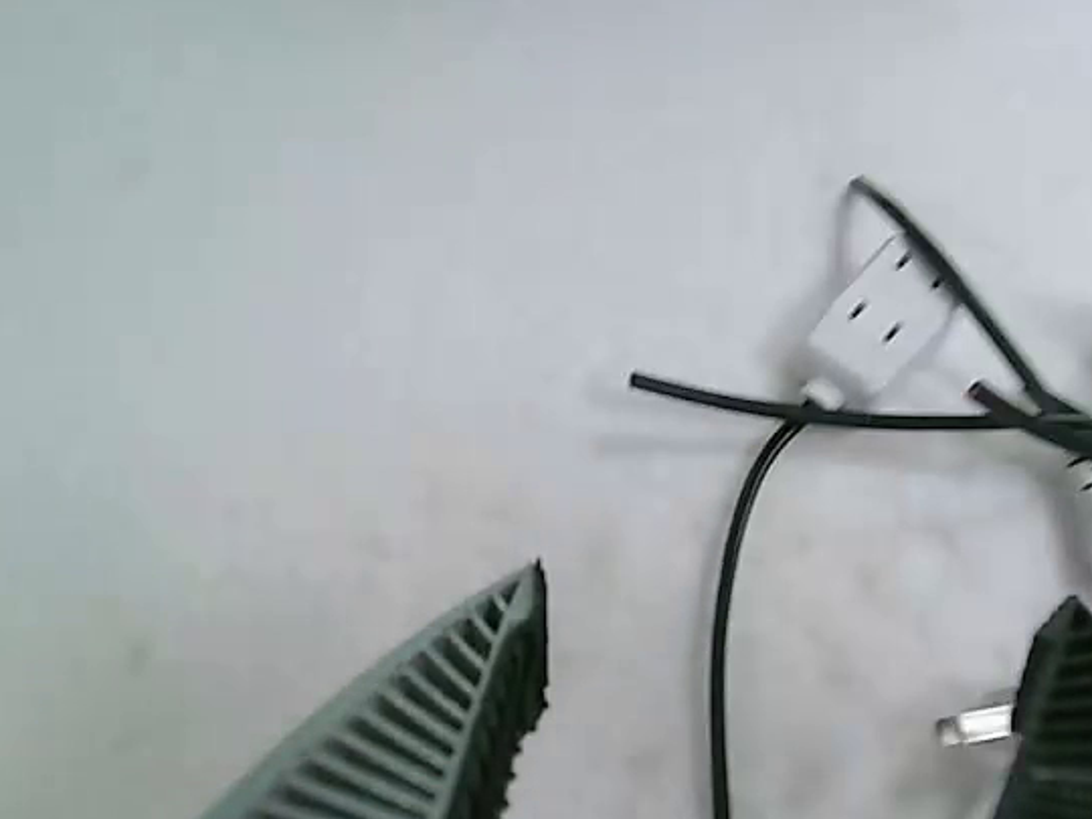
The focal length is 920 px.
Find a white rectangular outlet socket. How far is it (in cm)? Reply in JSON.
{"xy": [884, 320], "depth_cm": 23.9}
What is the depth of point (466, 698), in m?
0.10
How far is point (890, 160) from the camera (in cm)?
26.7
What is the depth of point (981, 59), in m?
0.28
